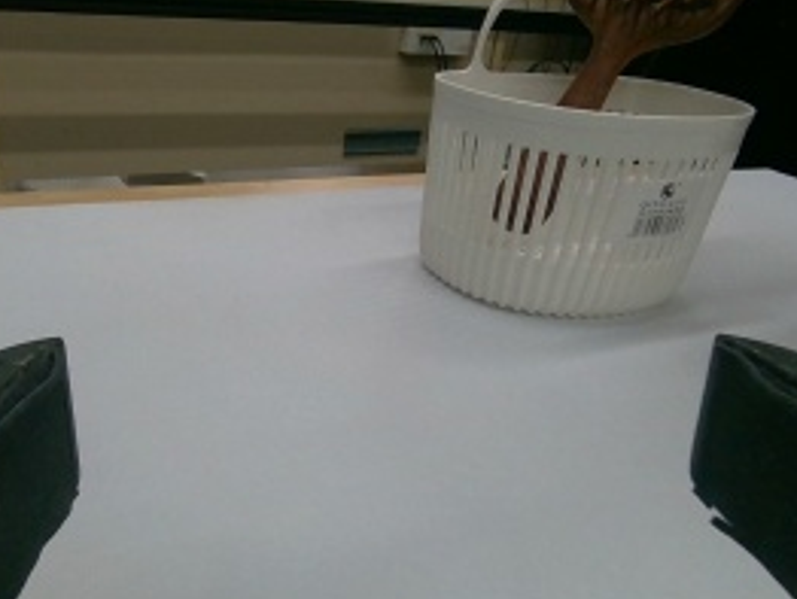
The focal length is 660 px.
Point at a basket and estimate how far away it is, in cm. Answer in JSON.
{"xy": [573, 193], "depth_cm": 29.4}
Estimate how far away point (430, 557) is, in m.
0.191
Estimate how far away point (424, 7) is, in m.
1.180
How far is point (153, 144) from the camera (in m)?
1.445
